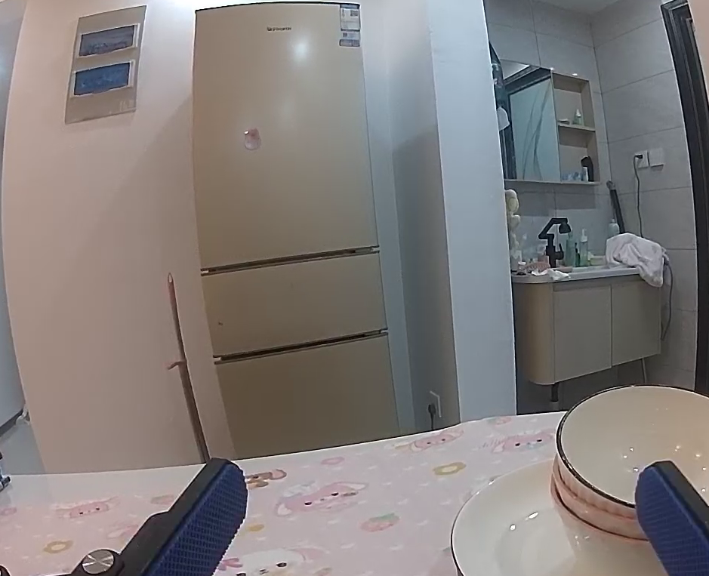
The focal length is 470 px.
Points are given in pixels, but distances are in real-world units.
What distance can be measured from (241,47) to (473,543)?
1395 millimetres

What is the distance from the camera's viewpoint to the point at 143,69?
5.332ft

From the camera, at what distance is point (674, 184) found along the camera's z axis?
70.16 inches

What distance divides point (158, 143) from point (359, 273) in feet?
3.303

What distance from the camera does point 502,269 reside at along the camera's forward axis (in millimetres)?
1551

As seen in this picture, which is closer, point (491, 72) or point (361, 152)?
point (361, 152)

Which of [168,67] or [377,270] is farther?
[168,67]

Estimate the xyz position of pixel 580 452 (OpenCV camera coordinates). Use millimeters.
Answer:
(118, 87, 214)

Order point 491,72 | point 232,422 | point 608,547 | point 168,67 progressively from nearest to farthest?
point 608,547
point 232,422
point 491,72
point 168,67

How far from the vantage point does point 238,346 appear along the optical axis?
1.281 meters

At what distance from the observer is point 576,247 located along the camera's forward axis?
6.707ft

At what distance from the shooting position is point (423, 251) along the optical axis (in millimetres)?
1708

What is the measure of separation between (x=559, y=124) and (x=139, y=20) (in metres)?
2.043

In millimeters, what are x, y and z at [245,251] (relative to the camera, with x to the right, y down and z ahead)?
(-307, -103, 1278)

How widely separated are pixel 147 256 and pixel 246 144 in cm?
68.2

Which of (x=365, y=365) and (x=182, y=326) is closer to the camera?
(x=365, y=365)

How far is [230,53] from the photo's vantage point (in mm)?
1236

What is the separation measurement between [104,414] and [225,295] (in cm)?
87.6

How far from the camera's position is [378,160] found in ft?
6.226

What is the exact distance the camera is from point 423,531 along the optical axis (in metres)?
0.336

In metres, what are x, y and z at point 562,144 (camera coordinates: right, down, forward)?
(1.017, -0.747, 2.090)

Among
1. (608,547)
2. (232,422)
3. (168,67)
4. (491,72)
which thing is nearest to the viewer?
(608,547)

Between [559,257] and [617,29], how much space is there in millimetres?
1374
